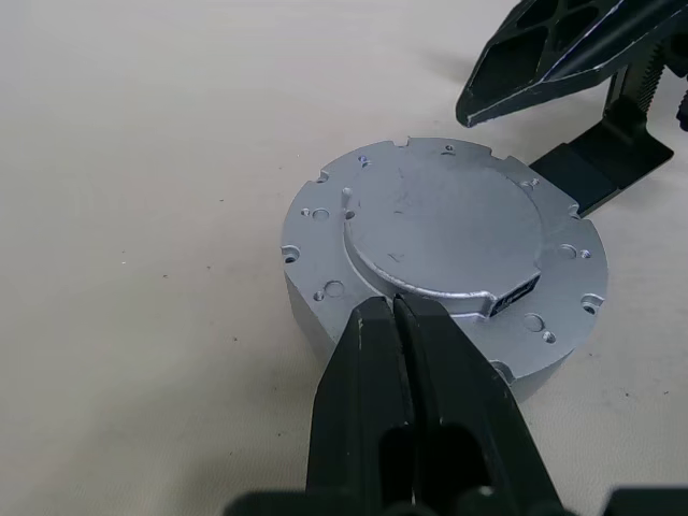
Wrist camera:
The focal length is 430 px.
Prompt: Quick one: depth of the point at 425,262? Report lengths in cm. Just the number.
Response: 10.7

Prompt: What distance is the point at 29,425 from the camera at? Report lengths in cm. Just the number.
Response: 11.3

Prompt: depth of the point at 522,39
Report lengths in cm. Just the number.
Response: 11.3

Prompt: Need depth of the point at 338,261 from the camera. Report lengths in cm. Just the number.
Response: 11.5

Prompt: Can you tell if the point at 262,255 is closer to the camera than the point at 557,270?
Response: no

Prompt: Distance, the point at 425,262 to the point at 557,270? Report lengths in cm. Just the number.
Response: 3.6

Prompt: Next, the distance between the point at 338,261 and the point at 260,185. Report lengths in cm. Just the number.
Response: 7.3

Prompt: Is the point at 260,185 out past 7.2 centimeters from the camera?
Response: yes

